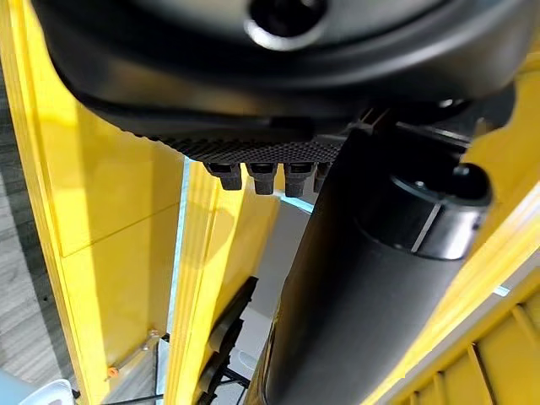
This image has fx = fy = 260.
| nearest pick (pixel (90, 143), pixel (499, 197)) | pixel (499, 197) |
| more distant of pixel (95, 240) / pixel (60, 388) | pixel (95, 240) |
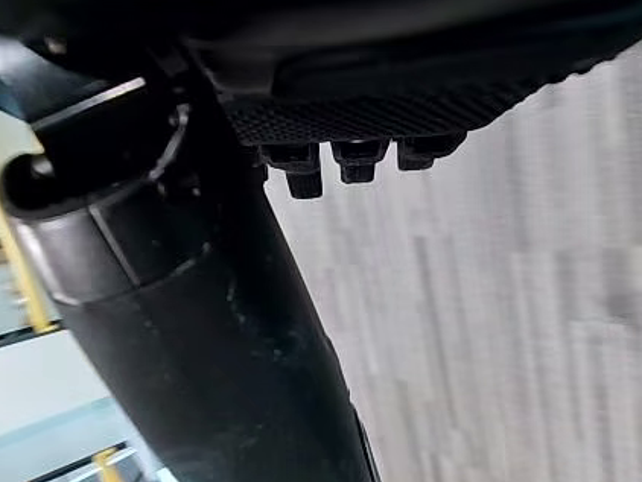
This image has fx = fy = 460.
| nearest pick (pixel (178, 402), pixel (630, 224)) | pixel (178, 402) |
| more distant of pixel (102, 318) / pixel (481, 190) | pixel (481, 190) |
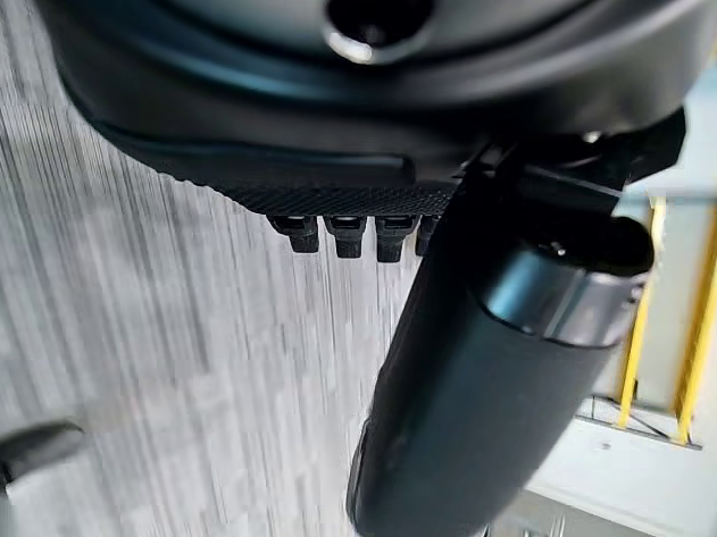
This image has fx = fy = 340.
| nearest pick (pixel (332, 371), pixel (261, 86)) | pixel (261, 86) |
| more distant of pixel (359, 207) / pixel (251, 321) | pixel (251, 321) |
